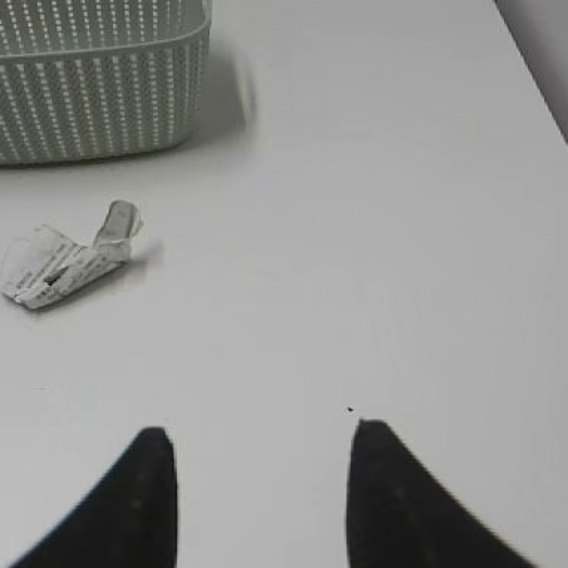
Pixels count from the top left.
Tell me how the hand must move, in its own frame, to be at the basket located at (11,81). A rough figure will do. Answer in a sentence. In gripper coordinates, the offset from the fingertips to the basket located at (11,81) is 15 cm to the left, 3 cm up and 37 cm forward.
